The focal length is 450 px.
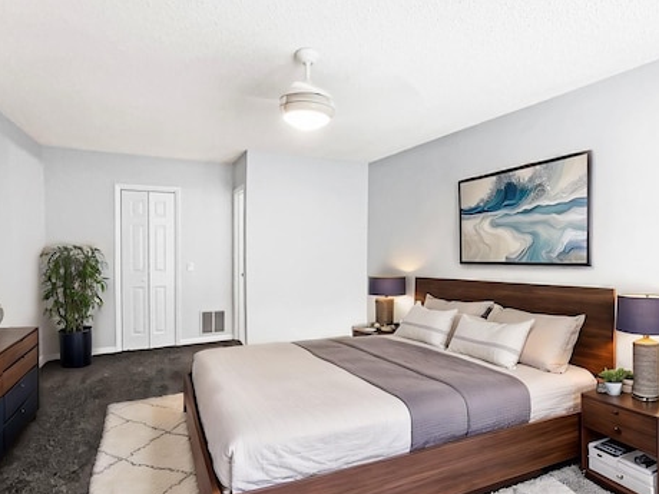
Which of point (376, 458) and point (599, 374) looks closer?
point (376, 458)

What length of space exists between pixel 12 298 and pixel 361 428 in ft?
12.5

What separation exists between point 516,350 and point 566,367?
13.4 inches

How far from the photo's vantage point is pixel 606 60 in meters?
2.68

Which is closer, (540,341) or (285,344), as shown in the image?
(540,341)

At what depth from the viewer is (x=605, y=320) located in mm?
2875

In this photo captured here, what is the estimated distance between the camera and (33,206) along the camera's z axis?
5.13 m

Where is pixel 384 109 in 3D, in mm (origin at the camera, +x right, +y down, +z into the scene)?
(461, -1118, 3719)

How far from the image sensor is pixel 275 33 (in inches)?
97.0

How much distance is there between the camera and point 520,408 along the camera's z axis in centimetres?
251

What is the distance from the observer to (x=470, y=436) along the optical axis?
7.73ft

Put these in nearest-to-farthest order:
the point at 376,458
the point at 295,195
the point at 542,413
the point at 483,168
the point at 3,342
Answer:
1. the point at 376,458
2. the point at 542,413
3. the point at 3,342
4. the point at 483,168
5. the point at 295,195

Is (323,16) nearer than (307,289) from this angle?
Yes

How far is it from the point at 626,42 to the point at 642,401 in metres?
2.00

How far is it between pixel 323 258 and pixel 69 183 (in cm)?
313

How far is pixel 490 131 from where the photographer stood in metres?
3.93

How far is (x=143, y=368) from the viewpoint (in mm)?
5105

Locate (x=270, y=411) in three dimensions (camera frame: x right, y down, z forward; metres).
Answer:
(-0.27, 0.78, 2.14)

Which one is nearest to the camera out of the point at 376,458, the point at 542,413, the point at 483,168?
the point at 376,458

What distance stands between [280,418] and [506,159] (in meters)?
2.85

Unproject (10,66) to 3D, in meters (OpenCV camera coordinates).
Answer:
(-2.01, -1.14, 3.06)

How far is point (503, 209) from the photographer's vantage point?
12.3 ft

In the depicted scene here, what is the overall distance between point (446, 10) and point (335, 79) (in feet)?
3.38
